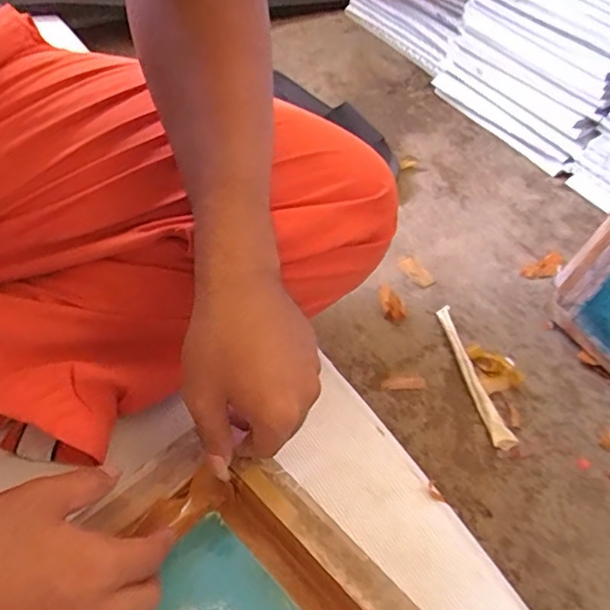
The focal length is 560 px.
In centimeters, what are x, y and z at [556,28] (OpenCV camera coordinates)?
(34.3, -37.8, 75.8)

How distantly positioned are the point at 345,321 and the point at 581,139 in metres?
0.455

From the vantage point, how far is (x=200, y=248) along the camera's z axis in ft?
1.111

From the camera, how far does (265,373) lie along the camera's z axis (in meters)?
0.335

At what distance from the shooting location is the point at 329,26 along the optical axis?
3.426 feet

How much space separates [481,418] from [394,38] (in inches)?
29.22

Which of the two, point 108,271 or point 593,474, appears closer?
point 108,271

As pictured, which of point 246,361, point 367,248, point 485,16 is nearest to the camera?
point 246,361

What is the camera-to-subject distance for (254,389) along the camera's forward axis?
335 mm

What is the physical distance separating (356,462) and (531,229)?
17.92 inches

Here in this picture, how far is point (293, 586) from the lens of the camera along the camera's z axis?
0.400 m

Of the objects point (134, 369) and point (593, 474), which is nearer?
point (134, 369)

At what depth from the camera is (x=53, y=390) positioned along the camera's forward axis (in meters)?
0.405

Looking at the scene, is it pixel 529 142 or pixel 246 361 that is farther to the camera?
pixel 529 142

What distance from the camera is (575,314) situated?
0.612m

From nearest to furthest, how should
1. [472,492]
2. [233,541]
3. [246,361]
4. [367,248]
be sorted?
[246,361] → [233,541] → [367,248] → [472,492]

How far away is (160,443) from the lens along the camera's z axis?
45.7 cm

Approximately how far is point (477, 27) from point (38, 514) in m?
0.872

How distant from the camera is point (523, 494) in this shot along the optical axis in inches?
20.28

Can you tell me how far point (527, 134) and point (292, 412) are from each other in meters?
0.689

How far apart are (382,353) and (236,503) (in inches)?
9.86

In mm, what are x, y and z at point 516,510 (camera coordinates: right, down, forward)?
(192, 187, 503)

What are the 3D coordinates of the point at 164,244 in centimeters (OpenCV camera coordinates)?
(-10.4, -4.5, 41.1)
